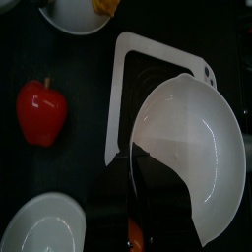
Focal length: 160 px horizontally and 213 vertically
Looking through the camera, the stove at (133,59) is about 21.4 centimetres away.
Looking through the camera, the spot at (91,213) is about 6.9 centimetres away.
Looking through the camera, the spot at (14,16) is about 18.5 centimetres away.
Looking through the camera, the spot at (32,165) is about 17.2 centimetres away.
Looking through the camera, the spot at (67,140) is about 18.4 centimetres away.
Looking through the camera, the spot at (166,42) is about 23.3 centimetres away.
